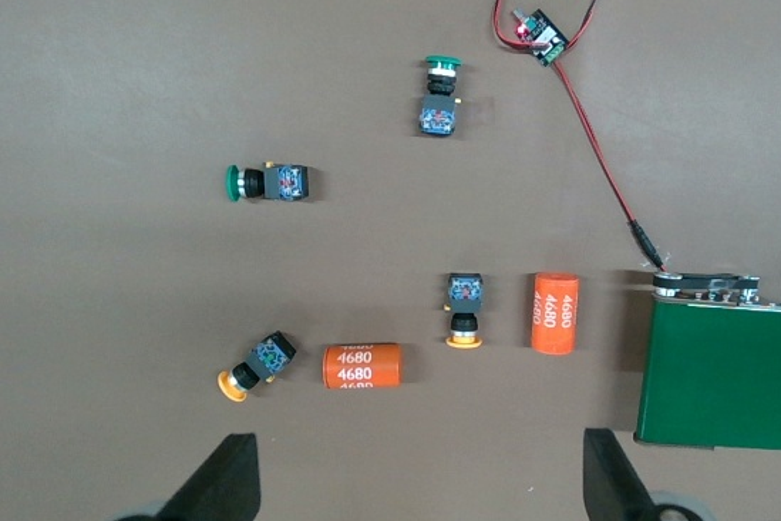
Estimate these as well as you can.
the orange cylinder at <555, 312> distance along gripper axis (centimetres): 40.7
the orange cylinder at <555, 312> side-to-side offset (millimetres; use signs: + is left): -109
